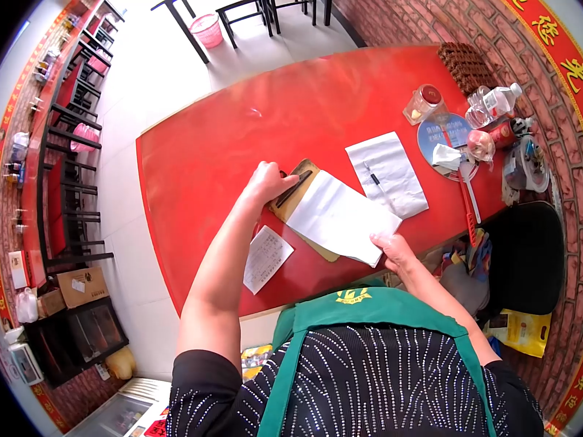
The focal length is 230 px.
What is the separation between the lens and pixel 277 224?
51.7 centimetres

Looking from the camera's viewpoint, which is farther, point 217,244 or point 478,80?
point 478,80

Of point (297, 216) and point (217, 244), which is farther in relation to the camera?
point (297, 216)

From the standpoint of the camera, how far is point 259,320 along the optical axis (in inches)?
20.52

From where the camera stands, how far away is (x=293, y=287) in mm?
512

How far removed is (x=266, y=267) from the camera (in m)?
0.510

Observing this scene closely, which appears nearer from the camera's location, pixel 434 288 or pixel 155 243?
pixel 434 288

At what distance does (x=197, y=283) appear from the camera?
281 millimetres

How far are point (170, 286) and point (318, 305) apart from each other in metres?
0.439

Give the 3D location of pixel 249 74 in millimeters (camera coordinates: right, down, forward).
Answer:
(-304, -969, 1277)

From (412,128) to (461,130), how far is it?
18.5cm

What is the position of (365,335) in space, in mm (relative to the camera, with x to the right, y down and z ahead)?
(70, 115, 191)

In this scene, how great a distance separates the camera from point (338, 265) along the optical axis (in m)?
0.502

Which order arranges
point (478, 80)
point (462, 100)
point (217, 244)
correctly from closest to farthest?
point (217, 244) < point (478, 80) < point (462, 100)

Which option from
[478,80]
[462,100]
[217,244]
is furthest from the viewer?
[462,100]

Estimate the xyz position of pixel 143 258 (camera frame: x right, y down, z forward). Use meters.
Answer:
(-0.845, 0.226, 1.068)

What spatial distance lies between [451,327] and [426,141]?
48.2 cm

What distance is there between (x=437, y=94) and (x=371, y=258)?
0.403 m

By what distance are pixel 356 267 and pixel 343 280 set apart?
0.044m

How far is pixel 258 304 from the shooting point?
50.7 cm

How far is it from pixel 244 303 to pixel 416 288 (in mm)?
381

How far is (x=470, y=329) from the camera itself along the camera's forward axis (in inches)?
9.93

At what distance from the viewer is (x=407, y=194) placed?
0.489 meters
